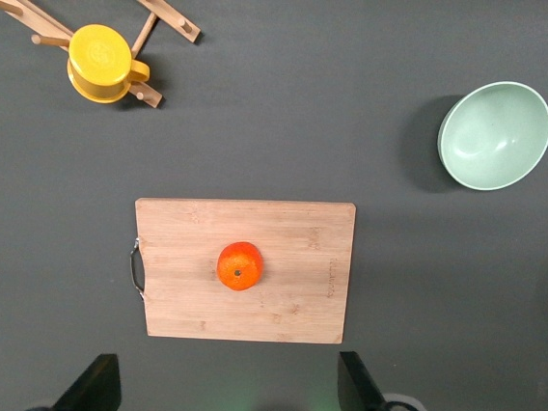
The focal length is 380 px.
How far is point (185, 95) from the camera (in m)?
0.528
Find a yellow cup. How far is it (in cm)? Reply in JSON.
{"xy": [104, 63], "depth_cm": 42.2}
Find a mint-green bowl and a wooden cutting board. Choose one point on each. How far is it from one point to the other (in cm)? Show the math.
Mint-green bowl: at (495, 135), depth ≈ 51.4 cm
Wooden cutting board: at (299, 275), depth ≈ 59.0 cm
Gap across the image ≈ 33.2 cm
Depth gap = 59.0 − 51.4 = 7.6 cm
Distance = √(gap across the image² + depth gap²) = √(33.2² + 7.6²) = 34.1 cm
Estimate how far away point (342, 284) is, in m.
0.591
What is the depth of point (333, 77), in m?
0.511
